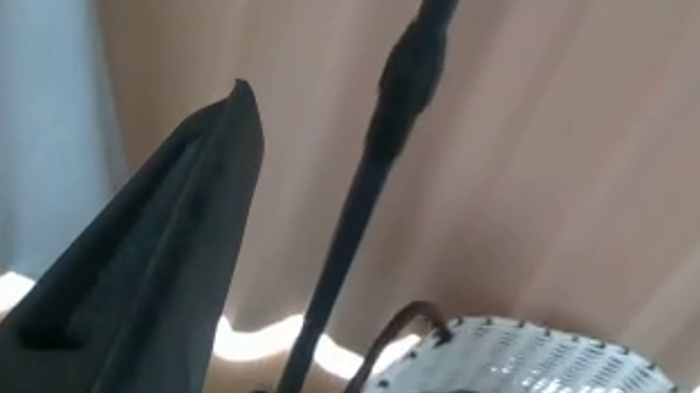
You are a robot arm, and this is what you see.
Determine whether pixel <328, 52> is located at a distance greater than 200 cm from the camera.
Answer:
No.
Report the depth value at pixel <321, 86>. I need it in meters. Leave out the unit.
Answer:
0.787
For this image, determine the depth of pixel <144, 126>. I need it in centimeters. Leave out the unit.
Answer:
84.1
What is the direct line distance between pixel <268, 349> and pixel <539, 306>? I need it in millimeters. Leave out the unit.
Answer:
402
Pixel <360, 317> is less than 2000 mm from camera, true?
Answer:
Yes.
